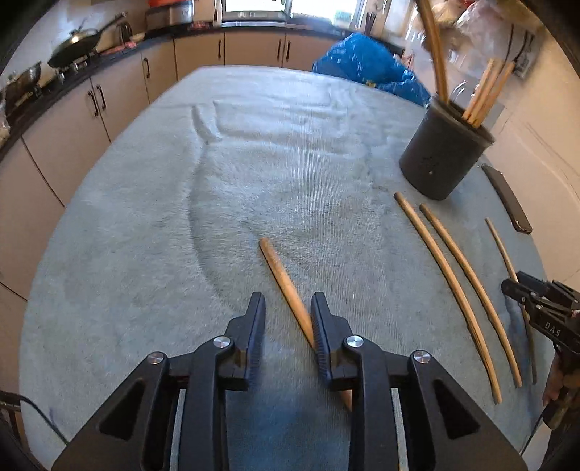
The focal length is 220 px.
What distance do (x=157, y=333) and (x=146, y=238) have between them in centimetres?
6.9

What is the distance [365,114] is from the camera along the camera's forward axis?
0.295 m

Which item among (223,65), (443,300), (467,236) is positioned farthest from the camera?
(223,65)

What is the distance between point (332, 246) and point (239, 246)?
6.4 cm

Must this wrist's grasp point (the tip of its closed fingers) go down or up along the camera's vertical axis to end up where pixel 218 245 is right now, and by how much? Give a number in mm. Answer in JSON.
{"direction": "up", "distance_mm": 32}

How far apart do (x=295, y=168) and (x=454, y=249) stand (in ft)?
0.561

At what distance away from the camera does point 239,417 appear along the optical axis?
9.0cm

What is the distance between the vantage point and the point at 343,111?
28.7 centimetres

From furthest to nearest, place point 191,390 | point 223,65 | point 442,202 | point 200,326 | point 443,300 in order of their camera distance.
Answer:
point 223,65 → point 442,202 → point 443,300 → point 200,326 → point 191,390

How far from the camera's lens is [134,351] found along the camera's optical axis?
3.82 inches

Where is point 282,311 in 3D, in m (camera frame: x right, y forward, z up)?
(-0.004, 0.127, -0.041)

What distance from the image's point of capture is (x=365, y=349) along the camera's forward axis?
73 mm

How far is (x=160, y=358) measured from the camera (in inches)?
2.55

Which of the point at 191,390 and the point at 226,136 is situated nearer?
the point at 191,390

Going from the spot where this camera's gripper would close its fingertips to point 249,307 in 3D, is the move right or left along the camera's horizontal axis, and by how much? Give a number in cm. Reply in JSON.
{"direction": "left", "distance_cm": 1.9}

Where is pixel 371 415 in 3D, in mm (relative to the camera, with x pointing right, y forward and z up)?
(23, 44, -48)

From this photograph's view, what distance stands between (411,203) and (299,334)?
168 mm

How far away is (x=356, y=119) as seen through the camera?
0.913ft

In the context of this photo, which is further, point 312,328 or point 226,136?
point 226,136

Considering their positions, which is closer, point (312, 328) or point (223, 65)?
point (312, 328)

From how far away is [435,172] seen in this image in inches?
7.24

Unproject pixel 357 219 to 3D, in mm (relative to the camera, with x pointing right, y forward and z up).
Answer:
(56, 174, 18)

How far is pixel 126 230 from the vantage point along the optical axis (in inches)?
5.43

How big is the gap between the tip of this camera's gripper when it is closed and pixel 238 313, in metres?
0.031

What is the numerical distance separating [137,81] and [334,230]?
1280 mm

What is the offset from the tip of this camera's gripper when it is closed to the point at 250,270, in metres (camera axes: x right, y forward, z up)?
(-0.024, 0.008, 0.016)

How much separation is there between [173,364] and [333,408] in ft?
0.296
